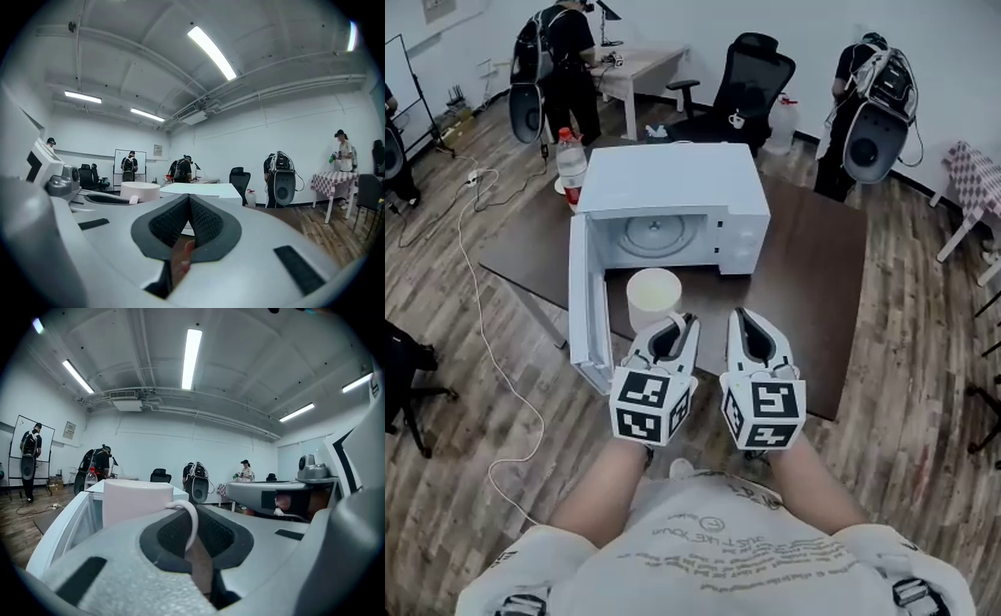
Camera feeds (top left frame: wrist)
[request] between the spot at (x=261, y=117) and the spot at (x=133, y=202) which is further from camera
Answer in a sentence.
[reply] In this photo, of the spot at (x=261, y=117) and the spot at (x=133, y=202), the more distant one is the spot at (x=261, y=117).
[request] How far off is the cup located at (x=139, y=191) from whoever took this picture? Answer in a sentence.
[reply] Along the camera's viewing axis, the cup located at (x=139, y=191) is 0.14 m out.
[request] Which is closer to where the photo was taken from, the spot at (x=147, y=91) or the spot at (x=268, y=95)? Answer in a sentence.
[reply] Measured from the camera, the closer of the spot at (x=147, y=91) and the spot at (x=268, y=95) is the spot at (x=268, y=95).
[request] What depth would a depth sensor at the camera report for the spot at (x=256, y=98)? Answer in a sentence.
[reply] In this image, the depth of the spot at (x=256, y=98) is roughly 1.77 m.
[request] Depth to the spot at (x=269, y=125), please. Answer in a sentence.
[reply] The image puts the spot at (x=269, y=125) at a depth of 1.86 m.
[request] At what distance from the camera does the spot at (x=221, y=179) appear? Answer in a sentence.
[reply] The distance from the camera to the spot at (x=221, y=179) is 2.65 m.
[request] Say how far the cup located at (x=139, y=191) is from the spot at (x=269, y=125). Answer in a sentence.
[reply] The cup located at (x=139, y=191) and the spot at (x=269, y=125) sit about 2.80 m from each other.
